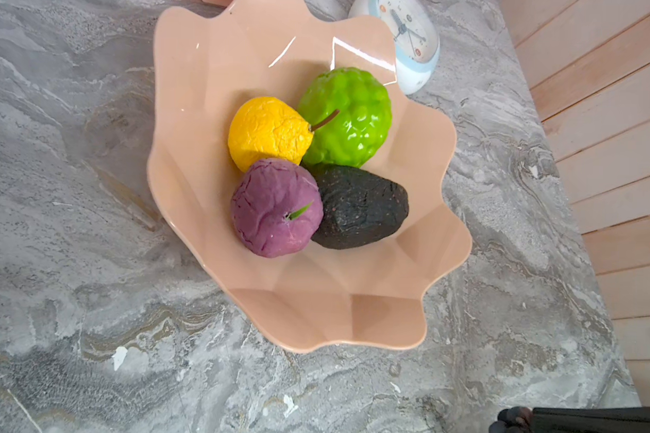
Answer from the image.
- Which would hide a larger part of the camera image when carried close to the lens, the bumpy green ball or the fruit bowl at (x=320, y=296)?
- the fruit bowl
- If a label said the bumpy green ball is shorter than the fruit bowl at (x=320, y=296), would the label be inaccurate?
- no
